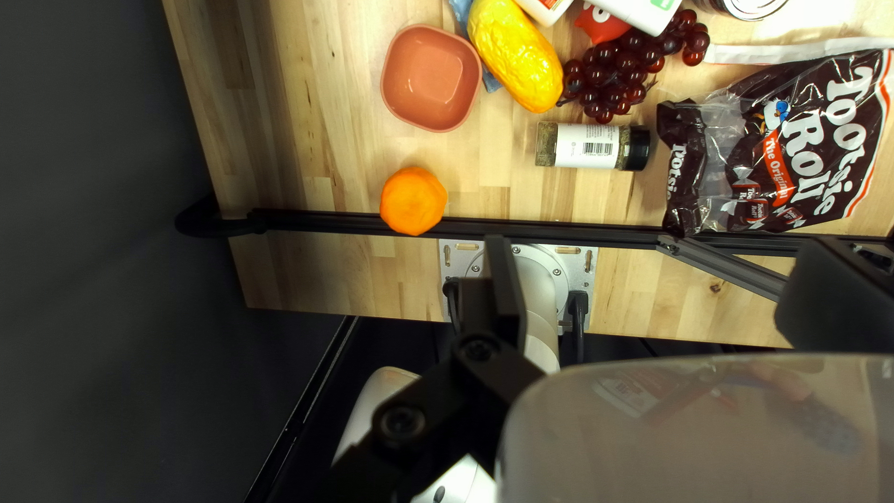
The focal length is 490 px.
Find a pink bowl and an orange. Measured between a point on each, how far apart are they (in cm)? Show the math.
Pink bowl: at (431, 78), depth ≈ 49.6 cm
Orange: at (414, 200), depth ≈ 52.0 cm
Gap in the image plane ≈ 12.2 cm
Depth gap = 52.0 − 49.6 = 2.4 cm
Straight-line distance = √(gap in the image plane² + depth gap²) = √(12.2² + 2.4²) = 12.4 cm
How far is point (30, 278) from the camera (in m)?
0.432
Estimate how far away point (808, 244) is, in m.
0.138
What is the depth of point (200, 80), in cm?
55.1
